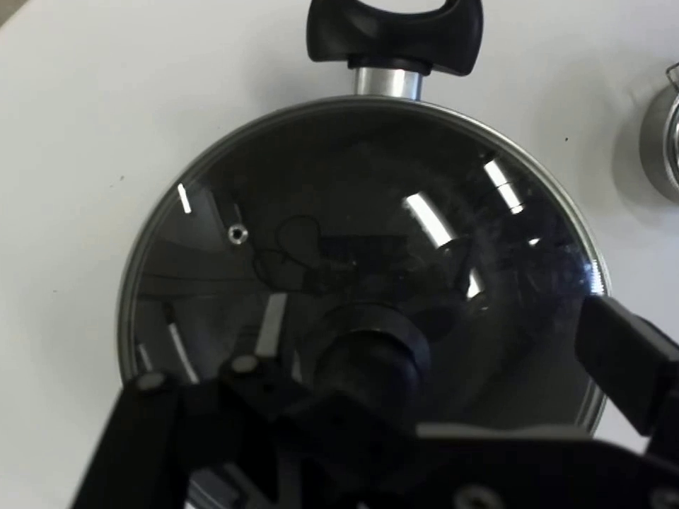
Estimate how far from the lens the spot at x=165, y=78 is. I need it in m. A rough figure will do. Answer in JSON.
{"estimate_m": 0.37}
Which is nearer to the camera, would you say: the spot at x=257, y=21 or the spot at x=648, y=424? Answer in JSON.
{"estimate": "spot at x=648, y=424"}
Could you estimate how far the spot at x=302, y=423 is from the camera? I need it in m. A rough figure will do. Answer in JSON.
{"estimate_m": 0.09}
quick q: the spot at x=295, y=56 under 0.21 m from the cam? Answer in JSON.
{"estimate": false}
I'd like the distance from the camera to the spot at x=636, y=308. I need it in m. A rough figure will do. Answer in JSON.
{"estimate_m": 0.38}
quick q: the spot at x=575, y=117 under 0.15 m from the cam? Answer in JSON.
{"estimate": false}
